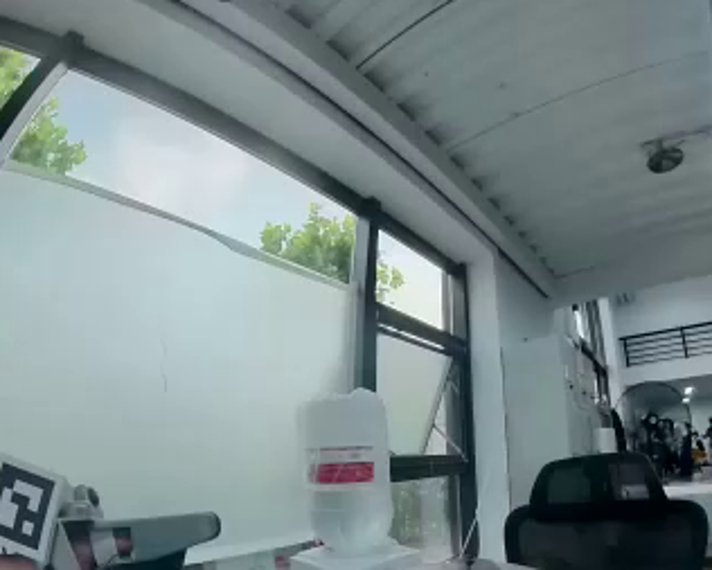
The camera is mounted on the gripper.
Please tell me the depth of the chair at (611, 532) as seen from the camera. Give it in feet. -> 1.6
Estimate depth: point (282, 260). Give it in feet. -> 5.5
Estimate how far from the lens point (285, 422) is. Give it in feet. -> 4.6
Of point (435, 309) and point (629, 152), which is a longer way from the camera? -> point (435, 309)
What's the as-the-crow-flies distance from point (415, 219) to the chair at (611, 532), in feet? -> 6.6
